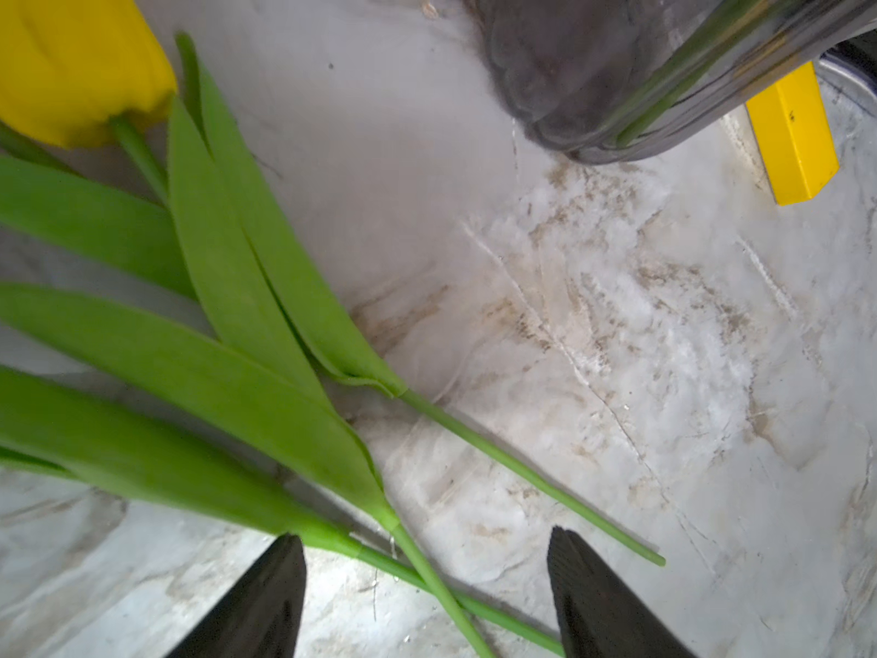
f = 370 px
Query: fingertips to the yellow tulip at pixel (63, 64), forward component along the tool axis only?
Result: 3.2 centimeters
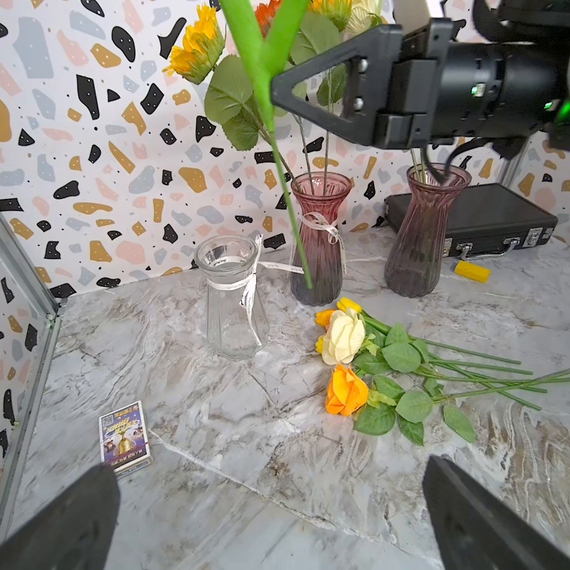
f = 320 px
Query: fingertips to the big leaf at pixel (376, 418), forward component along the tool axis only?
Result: 26.8 centimeters
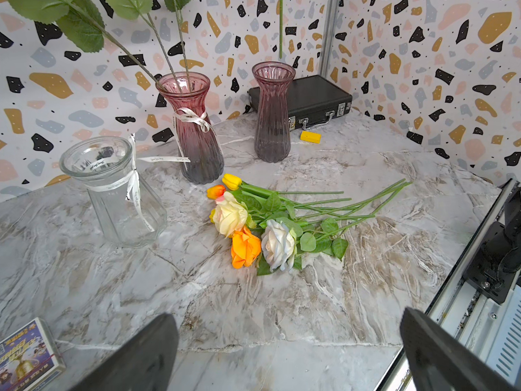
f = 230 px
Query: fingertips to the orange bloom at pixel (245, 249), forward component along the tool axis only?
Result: 26.9 centimeters
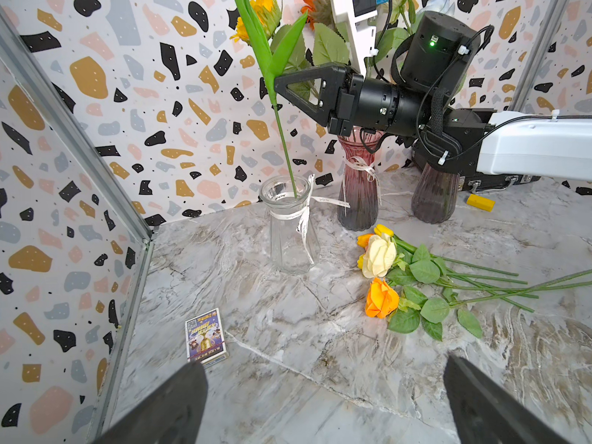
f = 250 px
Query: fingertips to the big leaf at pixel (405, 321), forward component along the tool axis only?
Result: 26.6 centimeters
